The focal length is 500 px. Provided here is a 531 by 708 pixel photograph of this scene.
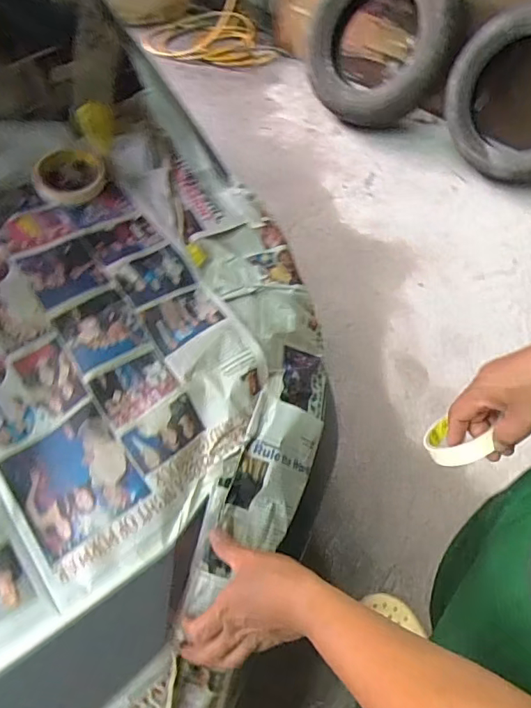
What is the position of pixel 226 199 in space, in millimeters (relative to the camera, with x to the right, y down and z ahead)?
(-53, -213, 692)

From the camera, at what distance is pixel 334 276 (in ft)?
5.870

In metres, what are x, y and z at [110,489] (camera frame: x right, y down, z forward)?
(-0.157, 0.137, 0.506)

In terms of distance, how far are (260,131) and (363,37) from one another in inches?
27.05

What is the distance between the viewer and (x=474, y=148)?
1.988 meters

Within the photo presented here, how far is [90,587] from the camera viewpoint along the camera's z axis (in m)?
0.483

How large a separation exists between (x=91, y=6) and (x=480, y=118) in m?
1.751

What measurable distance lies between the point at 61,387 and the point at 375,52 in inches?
100.23

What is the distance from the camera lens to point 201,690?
0.534 m

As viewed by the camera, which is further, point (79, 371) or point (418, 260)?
point (418, 260)

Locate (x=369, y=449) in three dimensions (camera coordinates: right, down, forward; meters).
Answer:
(0.279, 0.257, 1.345)

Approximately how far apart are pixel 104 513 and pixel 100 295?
0.819 feet

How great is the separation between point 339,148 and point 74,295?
1.986 m

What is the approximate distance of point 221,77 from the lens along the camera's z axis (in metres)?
2.560

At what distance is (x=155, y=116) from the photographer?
0.779 metres

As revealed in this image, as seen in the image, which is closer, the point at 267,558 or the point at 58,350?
the point at 267,558

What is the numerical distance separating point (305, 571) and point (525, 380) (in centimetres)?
25.8

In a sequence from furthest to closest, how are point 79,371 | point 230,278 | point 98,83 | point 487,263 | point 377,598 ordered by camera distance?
point 487,263 > point 377,598 > point 98,83 > point 230,278 > point 79,371

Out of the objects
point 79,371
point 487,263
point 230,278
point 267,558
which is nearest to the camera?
point 267,558

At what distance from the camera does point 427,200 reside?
2.067 metres

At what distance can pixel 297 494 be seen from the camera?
63.0cm

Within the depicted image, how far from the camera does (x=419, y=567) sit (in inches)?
48.80
